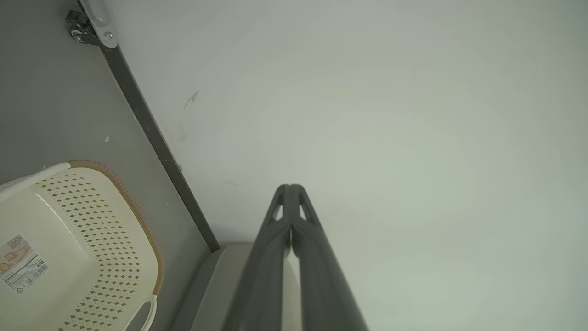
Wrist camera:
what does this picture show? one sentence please a gripper's grey fingers in front of a plain pale surface, with a cream plastic basket with holes in it off to the left.
How far back from the lens is the basket at x=77, y=248? In centimetres, please. Just the number. 39.0
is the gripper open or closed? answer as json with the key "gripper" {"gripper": "closed"}
Please report the distance between the lens and the spot at pixel x=284, y=139. In centimetres, please. Just the number. 56.1
Give the depth of the spot at pixel x=52, y=190 relative to the camera. In centimetres, please. Just the number. 33.3
Give me the difference in range between the spot at pixel x=209, y=288 and the spot at pixel x=455, y=21, the first being farther. In centimetres, please. Just the number. 21.1
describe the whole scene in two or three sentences a cream basket with rows of small holes and a printed label sits at the lower left, against a grey surface. a dark strip runs diagonally between the grey area and a big, mostly blank pale surface, with a metal fitting and a small dark wheel-like part at the top left. the gripper's grey fingers reach up from the bottom, with a pale rounded object partly hidden behind them.
